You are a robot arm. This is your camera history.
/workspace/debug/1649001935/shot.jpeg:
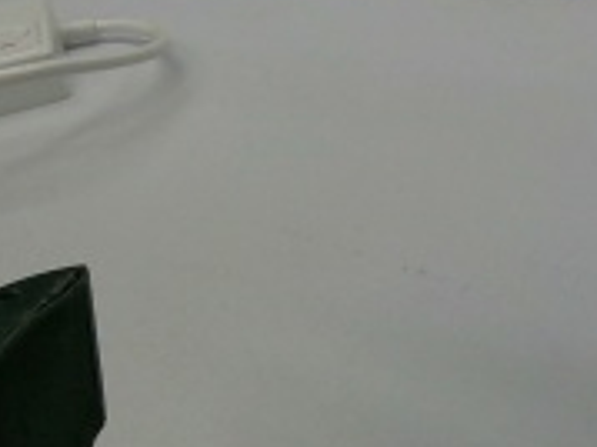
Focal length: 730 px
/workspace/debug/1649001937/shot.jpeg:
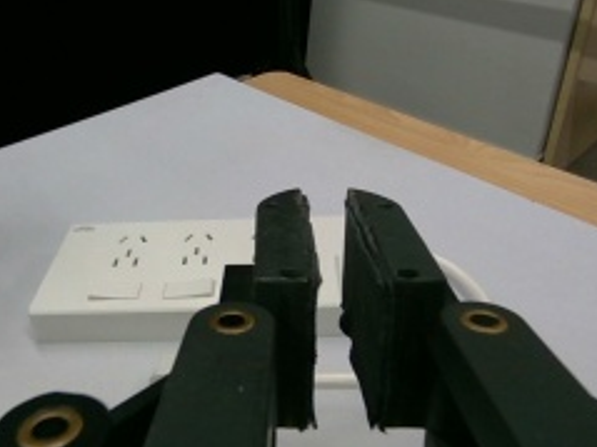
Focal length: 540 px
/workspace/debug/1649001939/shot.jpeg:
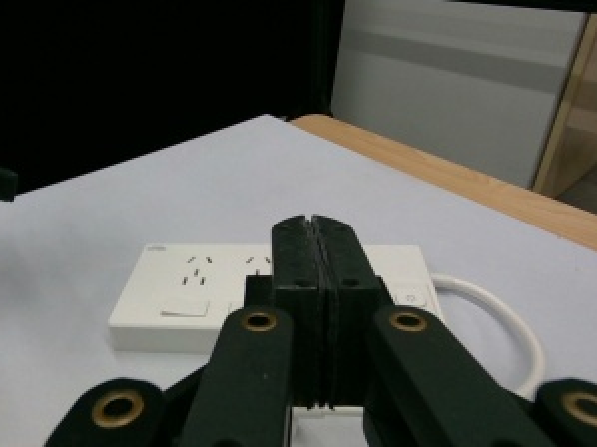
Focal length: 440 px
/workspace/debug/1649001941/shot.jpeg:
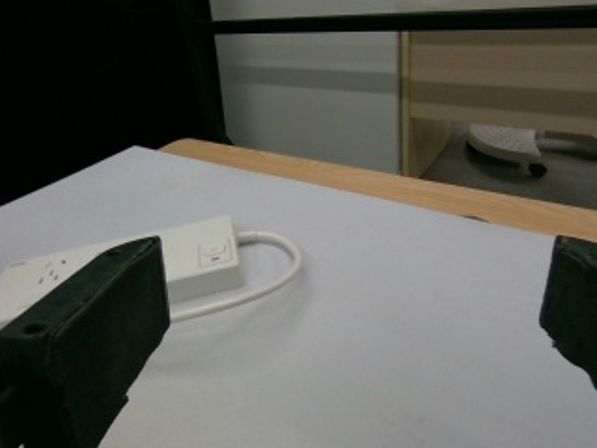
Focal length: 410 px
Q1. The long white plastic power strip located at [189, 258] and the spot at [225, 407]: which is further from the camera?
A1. long white plastic power strip located at [189, 258]

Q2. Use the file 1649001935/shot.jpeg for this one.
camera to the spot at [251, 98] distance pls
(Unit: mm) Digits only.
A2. 333

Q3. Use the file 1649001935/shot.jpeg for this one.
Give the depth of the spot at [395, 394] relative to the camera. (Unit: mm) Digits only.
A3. 186

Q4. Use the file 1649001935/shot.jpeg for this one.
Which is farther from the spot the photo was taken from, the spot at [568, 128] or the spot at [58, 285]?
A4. spot at [568, 128]

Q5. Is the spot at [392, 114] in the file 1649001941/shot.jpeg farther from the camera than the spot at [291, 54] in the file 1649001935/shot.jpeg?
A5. yes

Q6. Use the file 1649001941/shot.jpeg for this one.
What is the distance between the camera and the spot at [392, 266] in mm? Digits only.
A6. 354

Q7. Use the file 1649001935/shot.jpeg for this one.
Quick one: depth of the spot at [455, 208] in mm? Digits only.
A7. 245

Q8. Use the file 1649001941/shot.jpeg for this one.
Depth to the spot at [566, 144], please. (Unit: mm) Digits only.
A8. 1804

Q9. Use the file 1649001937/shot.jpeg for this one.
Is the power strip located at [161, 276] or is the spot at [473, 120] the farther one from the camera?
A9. spot at [473, 120]

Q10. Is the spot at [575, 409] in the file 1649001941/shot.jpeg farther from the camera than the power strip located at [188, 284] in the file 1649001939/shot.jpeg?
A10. no

